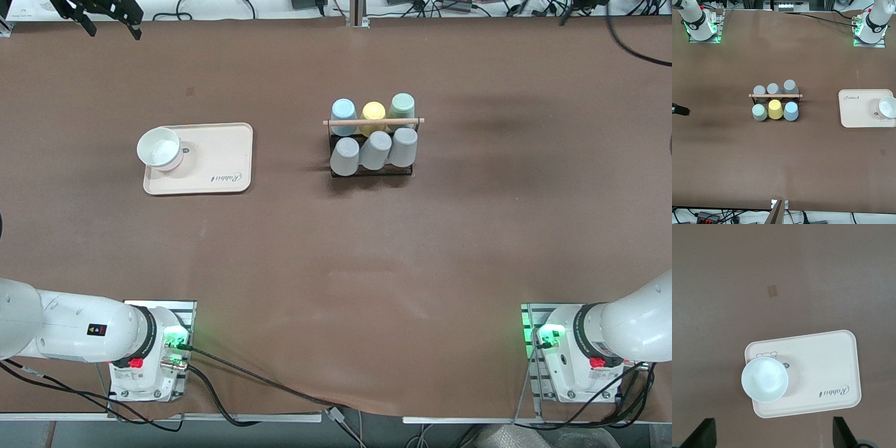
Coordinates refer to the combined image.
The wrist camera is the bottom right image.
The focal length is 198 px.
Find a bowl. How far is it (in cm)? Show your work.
Position in the image: (765, 379)
Edge pixels: (741, 379), (788, 379)
Apparent size = 788 - 741 = 47 px
Physical size ≈ 11.9 cm
Distance from the camera = focal length × physical size / apparent size = 198 × 11.9 / 47 = 50.1 cm
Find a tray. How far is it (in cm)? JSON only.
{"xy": [826, 364], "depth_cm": 54.6}
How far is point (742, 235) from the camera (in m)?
0.515
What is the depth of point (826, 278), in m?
0.523
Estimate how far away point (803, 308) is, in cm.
53.3
